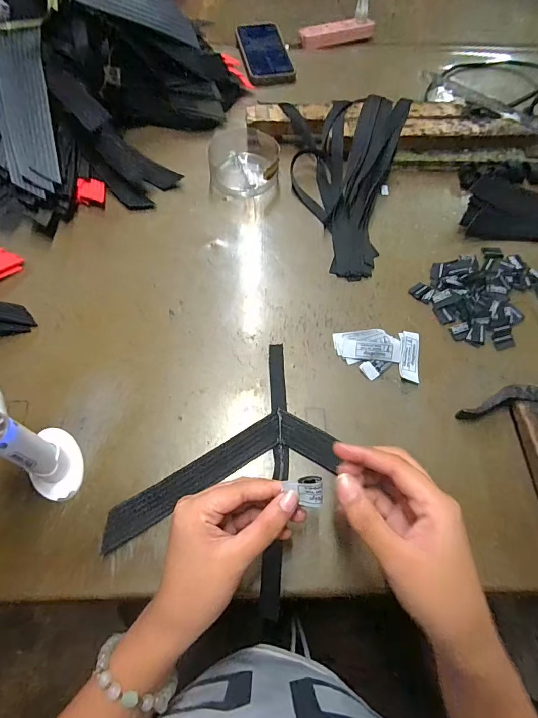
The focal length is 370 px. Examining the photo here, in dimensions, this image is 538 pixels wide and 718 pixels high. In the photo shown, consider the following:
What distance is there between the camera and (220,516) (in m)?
0.253

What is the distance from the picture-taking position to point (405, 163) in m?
0.545

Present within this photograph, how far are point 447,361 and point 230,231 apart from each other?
1.050 ft

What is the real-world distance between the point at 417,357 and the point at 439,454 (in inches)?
4.22

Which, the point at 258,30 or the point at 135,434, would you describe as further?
the point at 258,30

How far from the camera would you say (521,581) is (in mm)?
325

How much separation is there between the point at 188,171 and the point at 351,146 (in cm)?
23.4

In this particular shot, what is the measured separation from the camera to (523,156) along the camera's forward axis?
553mm

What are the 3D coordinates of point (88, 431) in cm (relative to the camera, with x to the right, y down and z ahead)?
(-18.5, 7.4, 38.0)

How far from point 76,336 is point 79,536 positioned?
0.211 meters

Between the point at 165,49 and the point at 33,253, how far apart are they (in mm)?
340

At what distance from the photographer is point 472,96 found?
562mm

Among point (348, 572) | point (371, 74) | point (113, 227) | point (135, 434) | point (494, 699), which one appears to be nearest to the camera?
point (494, 699)

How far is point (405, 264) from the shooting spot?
0.479 meters

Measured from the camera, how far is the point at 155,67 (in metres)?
0.531

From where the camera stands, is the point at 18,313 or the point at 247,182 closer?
the point at 18,313

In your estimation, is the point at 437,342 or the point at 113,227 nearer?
the point at 437,342

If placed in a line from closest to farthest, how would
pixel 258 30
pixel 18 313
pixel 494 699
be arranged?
pixel 494 699 → pixel 18 313 → pixel 258 30

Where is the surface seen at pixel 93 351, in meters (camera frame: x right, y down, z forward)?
(-0.198, -0.009, 0.419)

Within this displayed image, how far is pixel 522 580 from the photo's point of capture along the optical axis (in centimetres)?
32.6

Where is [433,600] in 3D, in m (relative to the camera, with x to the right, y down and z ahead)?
(0.095, 0.140, 0.215)

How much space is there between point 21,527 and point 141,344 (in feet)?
0.686

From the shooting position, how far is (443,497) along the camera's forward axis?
0.769 feet
